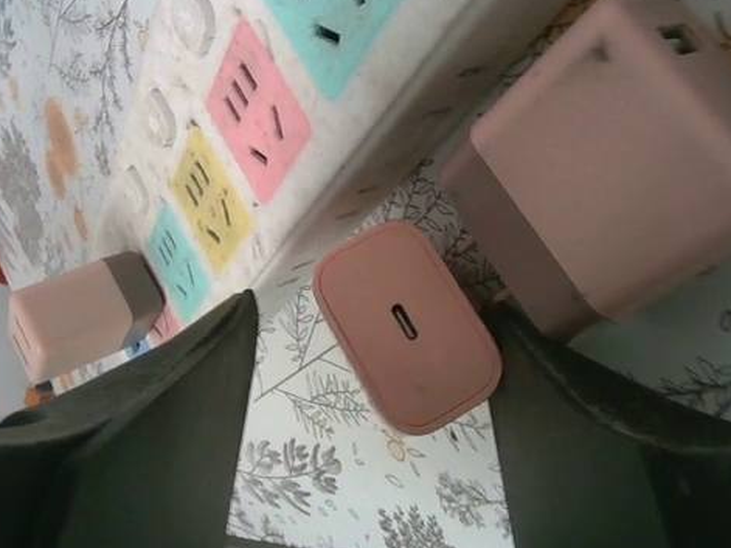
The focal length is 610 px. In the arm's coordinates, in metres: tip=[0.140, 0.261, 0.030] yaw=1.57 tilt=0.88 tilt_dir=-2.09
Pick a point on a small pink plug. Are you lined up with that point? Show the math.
Small pink plug: pixel (407, 326)
Where the gripper would land, going straight down: (431, 280)
Offset right in the image ≈ 0.023 m, ignoring height (the point only appears left of the landing spot because of the viewpoint)
Offset up in the image ≈ 0.013 m, ignoring height (the point only appears below the landing spot because of the viewpoint)
Image right, in the arm's axes = (cos(yaw), sin(yaw)) = (cos(1.57), sin(1.57)) = (0.001, 1.000)
Image up, in the arm's axes = (-sin(yaw), cos(yaw)) = (-1.000, 0.001)
Move = offset right × image right + offset up × image up = 0.023 × (0.001, 1.000) + 0.013 × (-1.000, 0.001) = (-0.013, 0.023) m
New position = tip + move = (0.140, 0.261) + (-0.013, 0.023) = (0.127, 0.284) m
Distance to move = √((-0.013)² + 0.023²) = 0.026 m
Lined up (within 0.02 m)? 0.026 ≥ 0.02, so no
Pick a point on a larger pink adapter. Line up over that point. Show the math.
Larger pink adapter: pixel (629, 160)
Where the gripper would land, going straight down: (431, 280)
Offset right in the image ≈ 0.056 m
Offset up in the image ≈ 0.055 m
Image right, in the arm's axes = (cos(yaw), sin(yaw)) = (cos(1.57), sin(1.57)) = (0.001, 1.000)
Image up, in the arm's axes = (-sin(yaw), cos(yaw)) = (-1.000, 0.001)
Move = offset right × image right + offset up × image up = 0.056 × (0.001, 1.000) + 0.055 × (-1.000, 0.001) = (-0.055, 0.056) m
New position = tip + move = (0.140, 0.261) + (-0.055, 0.056) = (0.085, 0.317) m
Distance to move = √((-0.055)² + 0.056²) = 0.078 m
Lined up already (within 0.02 m)? 0.078 ≥ 0.02, so no
